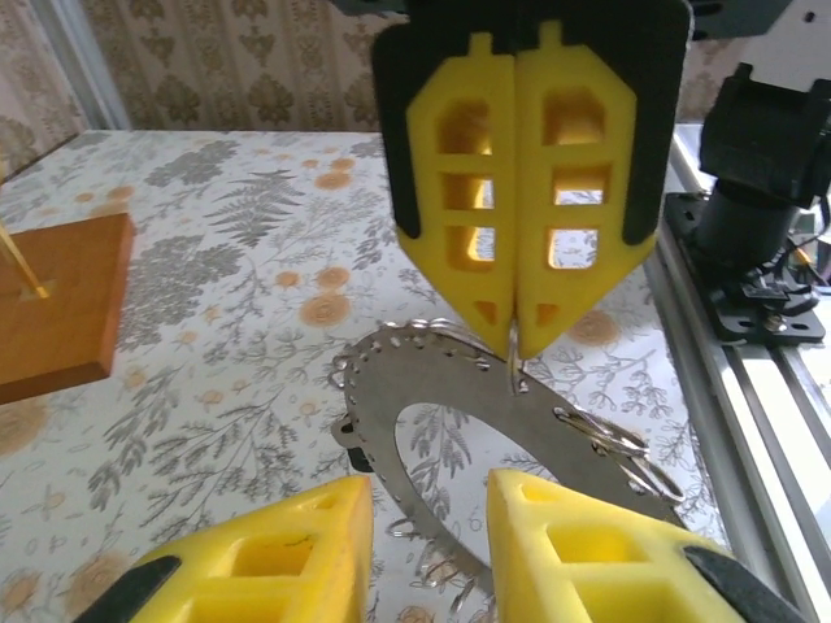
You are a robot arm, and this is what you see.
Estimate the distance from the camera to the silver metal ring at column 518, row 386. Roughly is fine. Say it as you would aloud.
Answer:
twelve centimetres
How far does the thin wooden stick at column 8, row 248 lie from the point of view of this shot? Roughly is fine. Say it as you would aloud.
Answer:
thirty-eight centimetres
